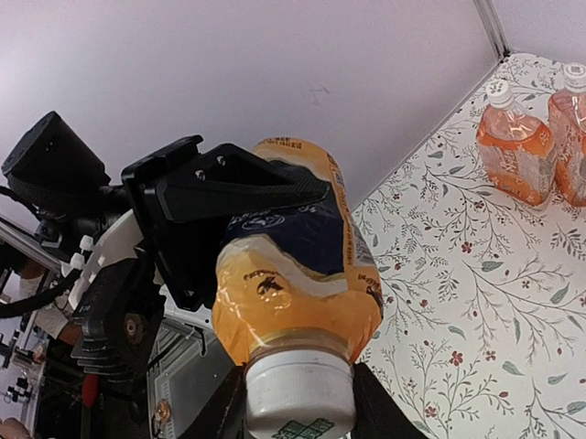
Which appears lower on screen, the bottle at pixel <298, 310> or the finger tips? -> The finger tips
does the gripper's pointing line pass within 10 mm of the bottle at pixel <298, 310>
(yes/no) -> No
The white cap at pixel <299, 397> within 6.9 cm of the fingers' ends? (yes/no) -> Yes
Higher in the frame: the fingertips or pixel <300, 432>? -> The fingertips
